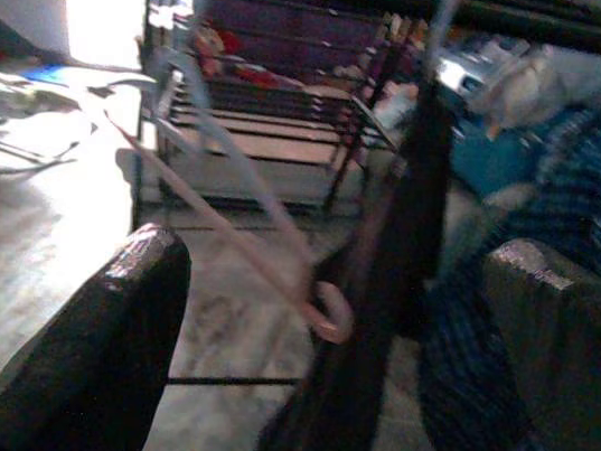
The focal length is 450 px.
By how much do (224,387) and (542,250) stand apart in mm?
917

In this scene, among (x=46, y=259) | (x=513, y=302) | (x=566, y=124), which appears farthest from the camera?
(x=46, y=259)

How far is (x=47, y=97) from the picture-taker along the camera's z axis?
1517 millimetres

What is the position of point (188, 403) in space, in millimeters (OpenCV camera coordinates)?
(-218, 348, 880)

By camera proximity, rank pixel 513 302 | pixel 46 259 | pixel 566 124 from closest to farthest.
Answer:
pixel 513 302
pixel 566 124
pixel 46 259

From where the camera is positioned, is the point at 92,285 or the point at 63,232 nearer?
the point at 92,285

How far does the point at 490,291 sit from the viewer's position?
99 mm

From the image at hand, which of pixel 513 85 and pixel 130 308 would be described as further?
pixel 513 85

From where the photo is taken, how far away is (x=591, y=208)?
1.204ft

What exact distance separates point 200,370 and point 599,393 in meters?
0.959

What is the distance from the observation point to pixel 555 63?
82.0cm

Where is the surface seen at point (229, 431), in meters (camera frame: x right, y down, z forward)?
(-0.133, 0.388, 0.848)

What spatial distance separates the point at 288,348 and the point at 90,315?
3.282 ft

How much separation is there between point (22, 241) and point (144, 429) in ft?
4.320

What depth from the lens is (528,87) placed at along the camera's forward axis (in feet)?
2.819

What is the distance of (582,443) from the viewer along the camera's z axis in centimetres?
6.9

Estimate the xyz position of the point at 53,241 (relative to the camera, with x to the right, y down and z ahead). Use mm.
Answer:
(-664, 43, 1214)

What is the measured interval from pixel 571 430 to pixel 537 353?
0.013 metres

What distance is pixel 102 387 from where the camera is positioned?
0.204ft

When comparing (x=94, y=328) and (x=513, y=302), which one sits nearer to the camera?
(x=94, y=328)

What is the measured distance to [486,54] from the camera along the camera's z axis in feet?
3.620

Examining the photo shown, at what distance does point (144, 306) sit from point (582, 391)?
7.0 centimetres

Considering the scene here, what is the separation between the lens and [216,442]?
827mm
